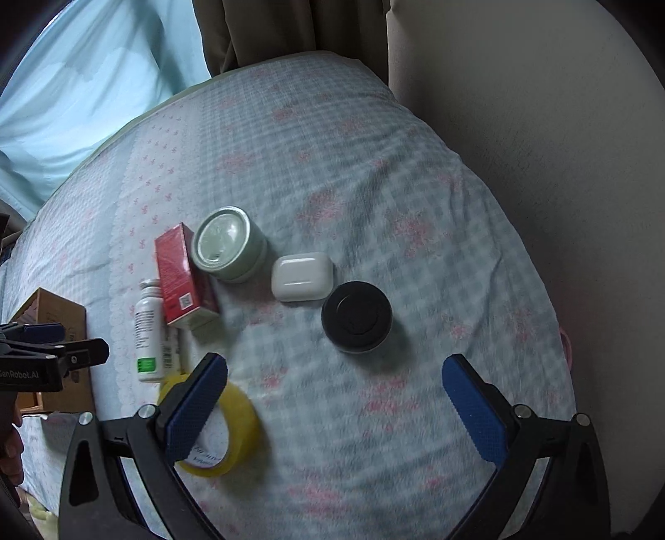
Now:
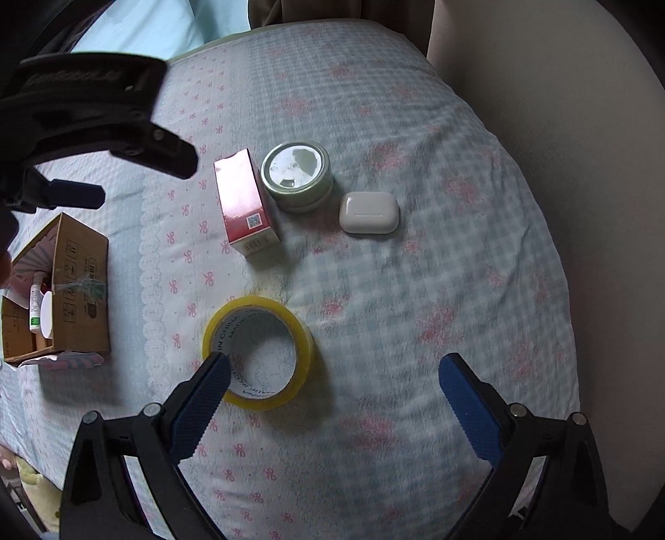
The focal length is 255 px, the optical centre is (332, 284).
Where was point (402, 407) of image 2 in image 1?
[350, 478]
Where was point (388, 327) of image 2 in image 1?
[327, 400]
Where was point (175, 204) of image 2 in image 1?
[134, 277]
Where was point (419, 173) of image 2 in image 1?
[360, 220]
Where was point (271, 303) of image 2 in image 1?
hidden
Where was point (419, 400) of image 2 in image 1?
[369, 471]
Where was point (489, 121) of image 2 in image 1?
[458, 137]
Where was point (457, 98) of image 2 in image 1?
[414, 118]
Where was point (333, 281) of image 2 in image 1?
[270, 354]
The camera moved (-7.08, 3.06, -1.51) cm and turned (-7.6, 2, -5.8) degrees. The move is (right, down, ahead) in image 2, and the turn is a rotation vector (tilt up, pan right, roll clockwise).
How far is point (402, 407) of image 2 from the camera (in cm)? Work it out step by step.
Same point in image 1: (350, 478)
Lens distortion: too large to triangulate
Depth by eye: about 20.7 cm
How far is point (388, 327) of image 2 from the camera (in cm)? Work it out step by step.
Same point in image 1: (327, 400)
Lens distortion: too large to triangulate
Depth by eye: about 22.6 cm
